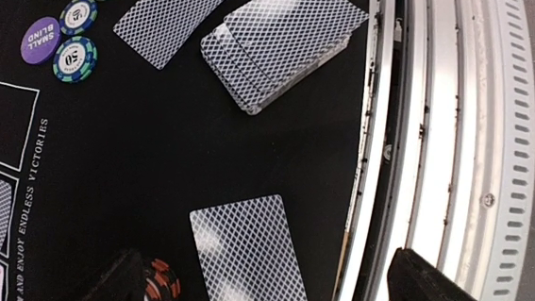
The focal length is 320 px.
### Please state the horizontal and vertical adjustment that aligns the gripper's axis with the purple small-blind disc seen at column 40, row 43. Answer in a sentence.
Move the gripper 20.2 cm to the left and 3.6 cm up.

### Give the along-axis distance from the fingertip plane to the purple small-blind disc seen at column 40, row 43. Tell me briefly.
Estimated 17.3 cm.

